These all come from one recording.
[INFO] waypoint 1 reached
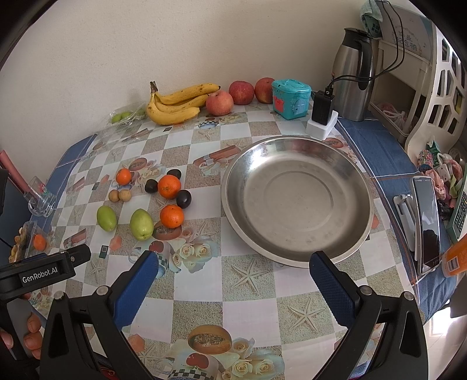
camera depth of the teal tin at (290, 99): 342 mm.
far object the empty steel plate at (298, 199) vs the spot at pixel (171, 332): The empty steel plate at (298, 199).
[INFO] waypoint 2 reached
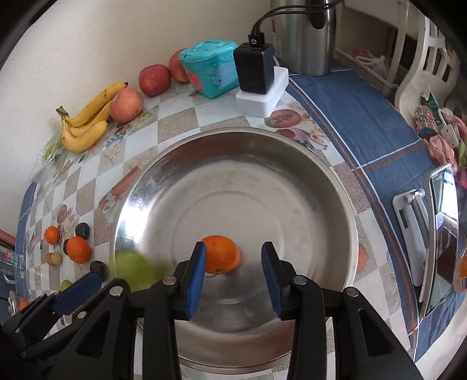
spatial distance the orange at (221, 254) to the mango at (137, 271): 102 mm.
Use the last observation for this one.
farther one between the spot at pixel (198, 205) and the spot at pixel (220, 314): The spot at pixel (198, 205).
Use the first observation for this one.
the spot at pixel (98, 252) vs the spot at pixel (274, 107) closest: The spot at pixel (98, 252).
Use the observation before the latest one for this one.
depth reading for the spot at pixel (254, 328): 171 mm.
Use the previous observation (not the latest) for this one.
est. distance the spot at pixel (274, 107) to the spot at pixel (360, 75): 257 mm.
